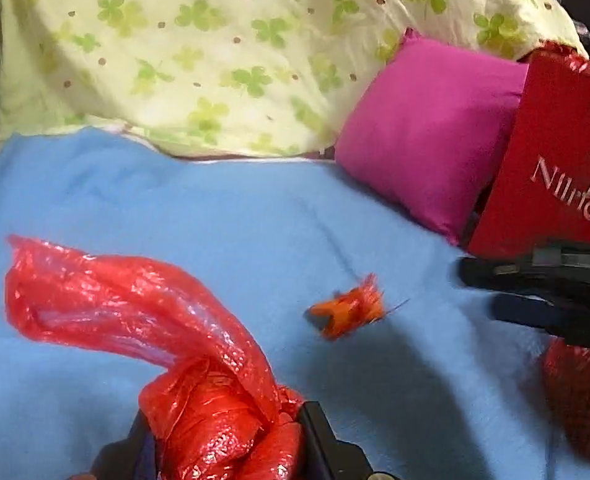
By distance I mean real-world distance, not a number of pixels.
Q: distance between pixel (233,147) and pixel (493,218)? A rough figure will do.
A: The direct distance between pixel (233,147) and pixel (493,218) works out to 57 centimeters.
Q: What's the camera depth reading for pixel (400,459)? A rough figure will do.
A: From the viewpoint of this photo, pixel (400,459) is 24 centimeters away.
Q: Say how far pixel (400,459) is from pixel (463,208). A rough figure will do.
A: Pixel (400,459) and pixel (463,208) sit about 42 centimeters from each other.
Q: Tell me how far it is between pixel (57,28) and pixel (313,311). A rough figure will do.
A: The vector from pixel (57,28) to pixel (313,311) has a length of 85 centimeters.
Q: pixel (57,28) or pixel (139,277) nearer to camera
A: Of the two, pixel (57,28) and pixel (139,277), the one nearest the camera is pixel (139,277).
